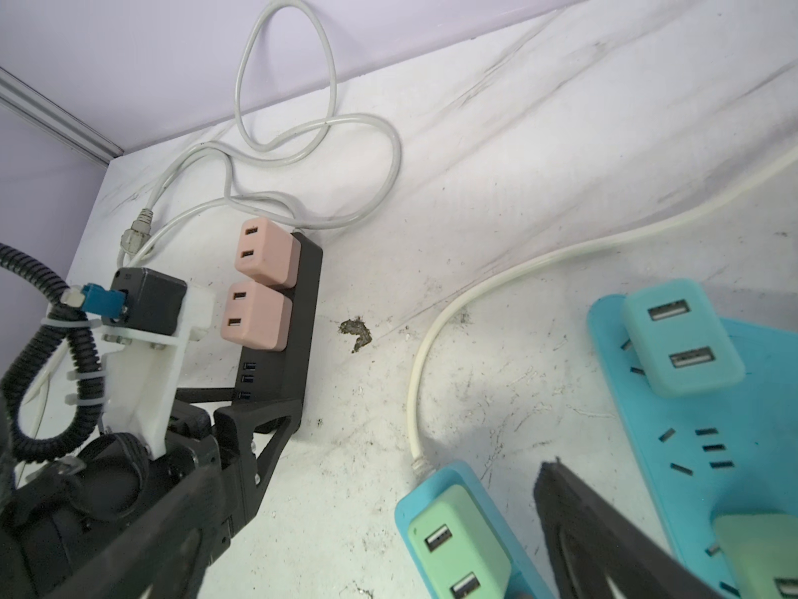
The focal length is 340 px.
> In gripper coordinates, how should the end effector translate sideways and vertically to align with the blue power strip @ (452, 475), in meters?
right by 0.046 / down by 0.088
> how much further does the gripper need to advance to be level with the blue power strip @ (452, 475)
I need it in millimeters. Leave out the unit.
65
